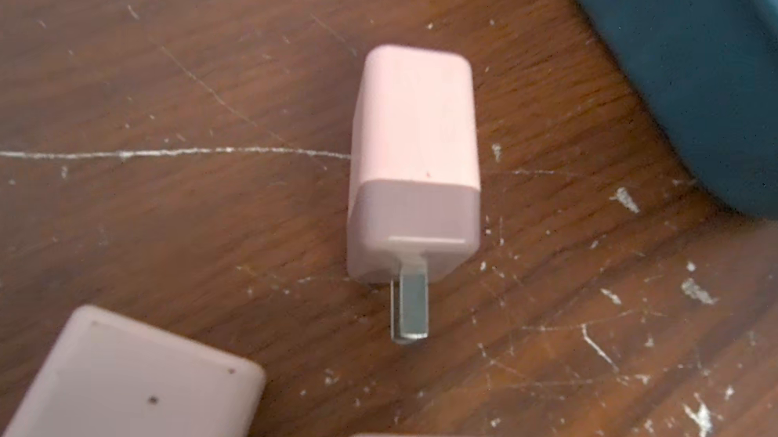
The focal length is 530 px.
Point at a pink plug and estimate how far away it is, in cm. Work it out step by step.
Location: (413, 182)
Edges: (350, 192), (480, 196)
Size in the image = √((480 − 350)² + (196 − 192)²) = 130 px
Real size ≈ 2.8 cm
Depth = focal length × real size / size in the image = 530 × 2.8 / 130 = 11.4 cm
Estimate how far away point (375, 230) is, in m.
0.110
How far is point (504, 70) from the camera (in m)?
0.174
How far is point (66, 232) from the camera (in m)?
0.130
